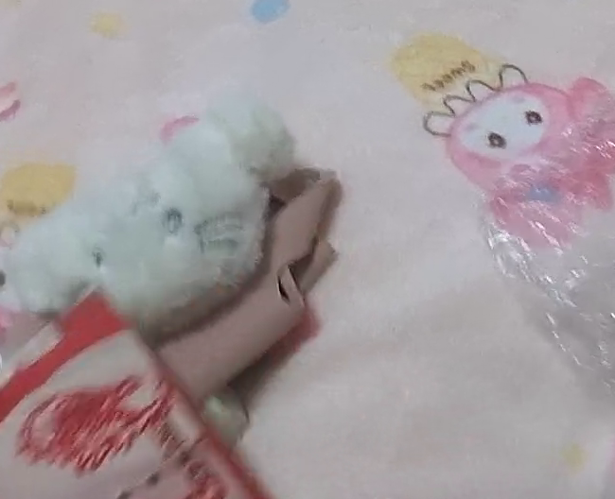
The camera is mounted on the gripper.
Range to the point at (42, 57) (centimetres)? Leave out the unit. 25.7
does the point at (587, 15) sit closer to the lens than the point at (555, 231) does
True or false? false
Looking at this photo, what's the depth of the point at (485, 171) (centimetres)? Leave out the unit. 20.1
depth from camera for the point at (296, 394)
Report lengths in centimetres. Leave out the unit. 17.1
